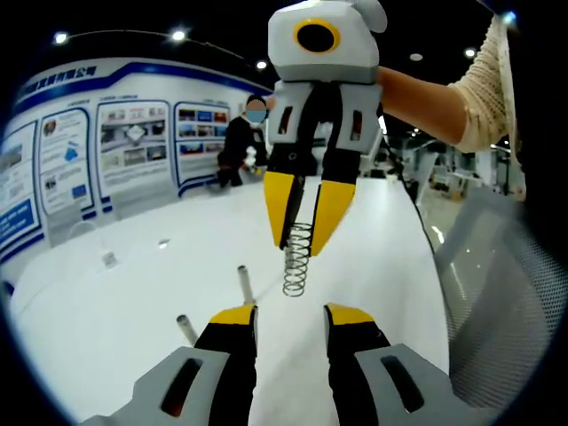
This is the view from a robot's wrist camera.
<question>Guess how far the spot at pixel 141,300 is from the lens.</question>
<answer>That's 0.206 m.</answer>
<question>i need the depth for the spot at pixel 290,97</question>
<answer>Roughly 0.121 m from the viewpoint.</answer>
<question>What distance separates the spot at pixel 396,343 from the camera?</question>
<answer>Somewhere near 0.139 m.</answer>
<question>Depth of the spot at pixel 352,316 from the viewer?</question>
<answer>Looks like 0.082 m.</answer>
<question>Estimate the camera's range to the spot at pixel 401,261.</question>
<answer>I'd estimate 0.290 m.</answer>
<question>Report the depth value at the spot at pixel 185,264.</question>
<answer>Around 0.318 m.</answer>
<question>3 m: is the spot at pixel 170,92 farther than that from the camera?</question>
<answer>nope</answer>
